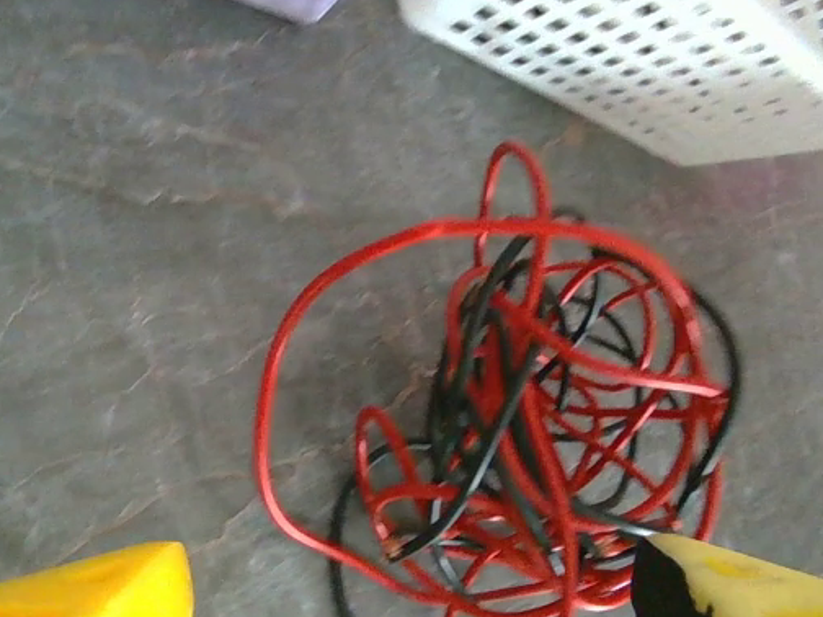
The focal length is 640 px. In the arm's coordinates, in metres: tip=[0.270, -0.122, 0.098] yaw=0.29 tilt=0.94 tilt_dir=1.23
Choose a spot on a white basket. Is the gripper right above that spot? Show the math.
White basket: pixel (707, 49)
Where the gripper would land: (194, 543)
Offset right in the image ≈ 0.136 m
Offset up in the image ≈ 0.157 m
Image right, in the arm's axes = (cos(yaw), sin(yaw)) = (cos(0.29), sin(0.29)) = (0.958, 0.286)
Image up, in the arm's axes = (-sin(yaw), cos(yaw)) = (-0.286, 0.958)
Move = offset right × image right + offset up × image up = 0.136 × (0.958, 0.286) + 0.157 × (-0.286, 0.958) = (0.085, 0.189) m
Goal = tip + move = (0.270, -0.122) + (0.085, 0.189) = (0.355, 0.067) m
Length of the move = √(0.085² + 0.189²) = 0.207 m
Lined up (within 0.02 m)? 0.207 ≥ 0.02, so no
